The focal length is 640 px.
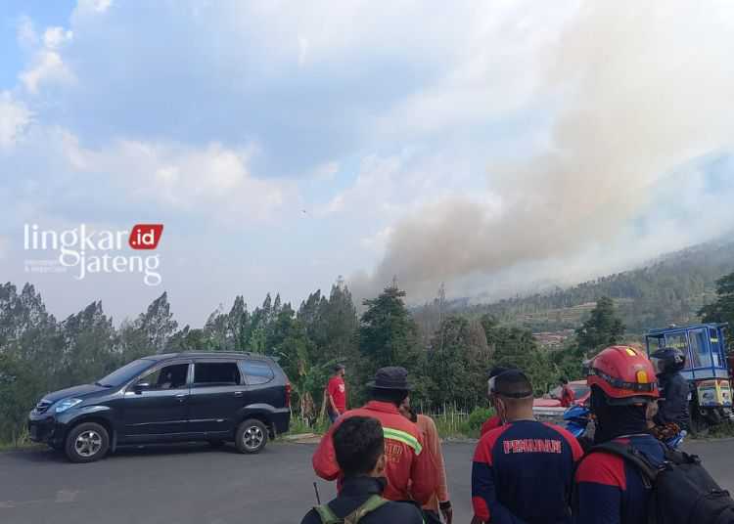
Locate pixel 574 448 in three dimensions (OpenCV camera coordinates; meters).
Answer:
(0.96, 0.86, 2.95)

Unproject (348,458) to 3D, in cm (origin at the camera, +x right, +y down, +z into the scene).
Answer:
(-7, 72, 233)

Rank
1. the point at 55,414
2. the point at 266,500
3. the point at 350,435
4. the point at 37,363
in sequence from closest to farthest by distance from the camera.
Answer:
the point at 350,435 < the point at 266,500 < the point at 55,414 < the point at 37,363

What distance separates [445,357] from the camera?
3325 cm

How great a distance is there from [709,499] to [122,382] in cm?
902

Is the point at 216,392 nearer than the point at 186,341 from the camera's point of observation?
Yes

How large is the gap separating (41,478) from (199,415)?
2.34 metres

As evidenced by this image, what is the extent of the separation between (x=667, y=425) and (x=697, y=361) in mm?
7456

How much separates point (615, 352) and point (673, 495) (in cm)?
63

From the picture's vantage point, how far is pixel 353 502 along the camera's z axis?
2.14 m

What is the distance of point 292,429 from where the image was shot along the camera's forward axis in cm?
1246

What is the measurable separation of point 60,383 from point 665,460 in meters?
25.0

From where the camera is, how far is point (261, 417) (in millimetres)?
10375

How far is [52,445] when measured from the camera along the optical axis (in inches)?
352

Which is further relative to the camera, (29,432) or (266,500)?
(29,432)

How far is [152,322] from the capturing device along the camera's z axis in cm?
2989

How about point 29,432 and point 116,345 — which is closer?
point 29,432

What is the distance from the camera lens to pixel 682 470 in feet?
6.66

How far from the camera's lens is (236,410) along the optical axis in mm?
10086

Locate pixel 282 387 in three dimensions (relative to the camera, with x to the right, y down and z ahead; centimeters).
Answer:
(-141, 210, 1067)

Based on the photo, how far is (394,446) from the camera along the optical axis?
330 centimetres

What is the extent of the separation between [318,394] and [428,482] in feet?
55.4

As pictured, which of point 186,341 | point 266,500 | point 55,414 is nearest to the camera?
point 266,500
